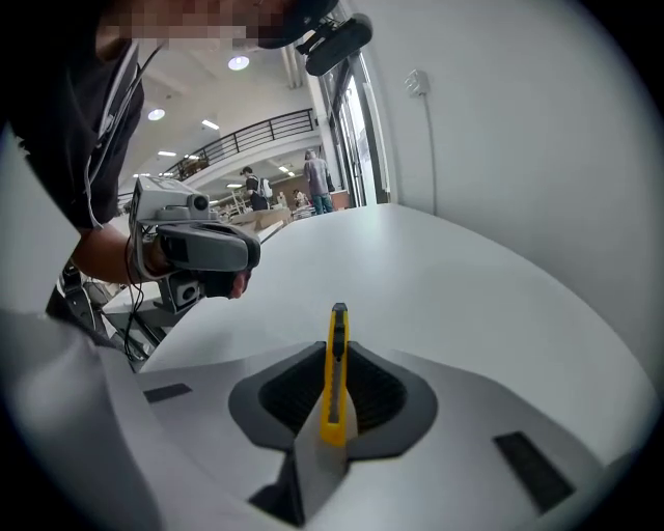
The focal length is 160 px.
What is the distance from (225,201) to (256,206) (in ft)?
9.76

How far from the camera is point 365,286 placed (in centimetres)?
21.1

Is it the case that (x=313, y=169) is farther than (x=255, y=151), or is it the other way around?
(x=255, y=151)

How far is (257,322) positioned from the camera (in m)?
0.18

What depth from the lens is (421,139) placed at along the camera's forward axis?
484mm

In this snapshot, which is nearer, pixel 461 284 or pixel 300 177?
pixel 461 284

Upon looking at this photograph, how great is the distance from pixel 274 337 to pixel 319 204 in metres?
3.09

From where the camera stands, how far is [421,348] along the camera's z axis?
0.11m

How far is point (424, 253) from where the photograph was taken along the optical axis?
0.26 metres

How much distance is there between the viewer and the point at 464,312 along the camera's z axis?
128mm

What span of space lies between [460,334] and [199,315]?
0.37 meters

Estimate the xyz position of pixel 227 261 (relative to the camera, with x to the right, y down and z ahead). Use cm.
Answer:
(-8.1, -0.2, 10.7)

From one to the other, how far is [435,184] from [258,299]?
697mm

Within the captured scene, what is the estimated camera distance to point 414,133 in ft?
1.67

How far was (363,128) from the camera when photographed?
5.325 ft

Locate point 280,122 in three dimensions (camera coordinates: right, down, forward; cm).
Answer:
(-164.4, -437.6, 372.5)

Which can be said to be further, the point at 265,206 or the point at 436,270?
the point at 265,206
